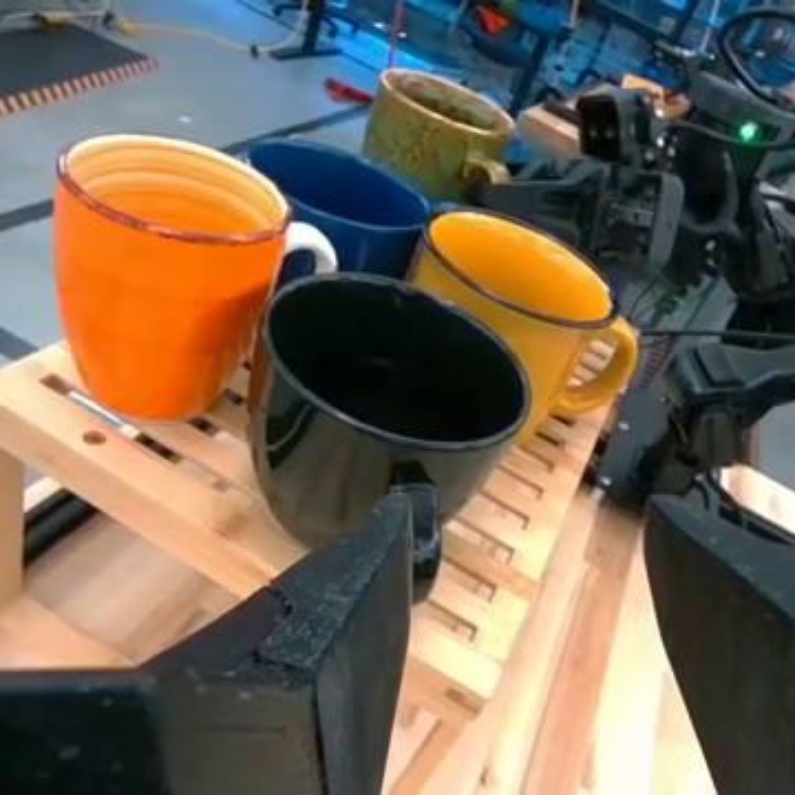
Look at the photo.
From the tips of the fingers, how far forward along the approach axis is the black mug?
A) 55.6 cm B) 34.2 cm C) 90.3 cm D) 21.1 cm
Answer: D)
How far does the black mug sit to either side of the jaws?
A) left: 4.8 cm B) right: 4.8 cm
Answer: A)
